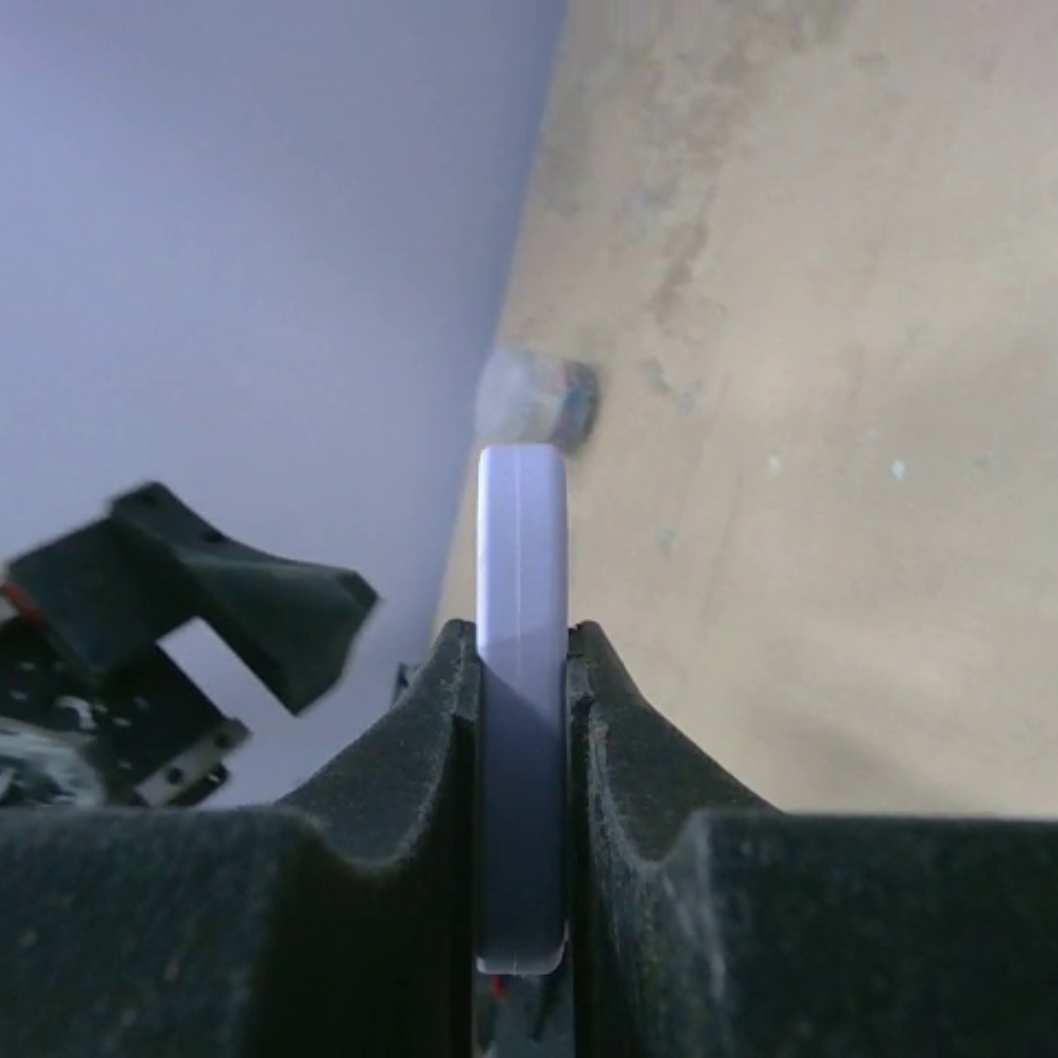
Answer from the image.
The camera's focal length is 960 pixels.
real length of the case in centimeters?
6
